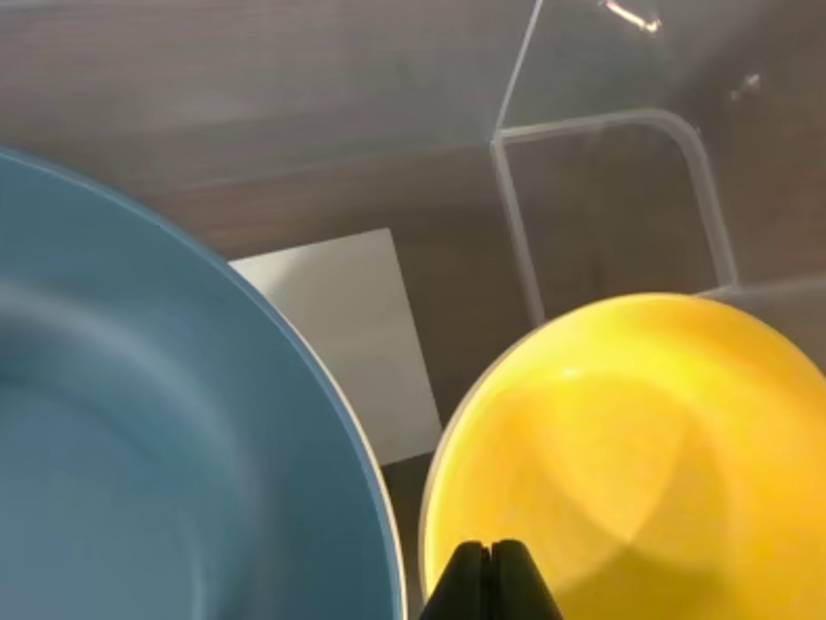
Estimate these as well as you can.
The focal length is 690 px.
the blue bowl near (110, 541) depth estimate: 17.2 centimeters
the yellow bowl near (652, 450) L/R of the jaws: Right
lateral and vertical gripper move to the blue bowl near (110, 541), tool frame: Left by 9.8 centimeters; down by 5.0 centimeters
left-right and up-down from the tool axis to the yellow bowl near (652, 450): Right by 4.7 centimeters; down by 4.9 centimeters
